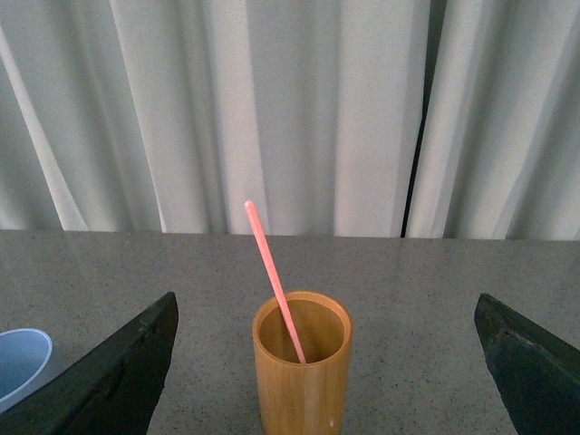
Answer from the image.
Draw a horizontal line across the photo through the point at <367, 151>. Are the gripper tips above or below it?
below
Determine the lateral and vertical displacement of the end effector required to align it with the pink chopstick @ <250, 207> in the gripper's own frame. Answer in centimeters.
left 4 cm / down 7 cm
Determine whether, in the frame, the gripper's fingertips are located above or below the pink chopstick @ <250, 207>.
below
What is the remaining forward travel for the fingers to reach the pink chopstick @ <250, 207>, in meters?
0.19 m
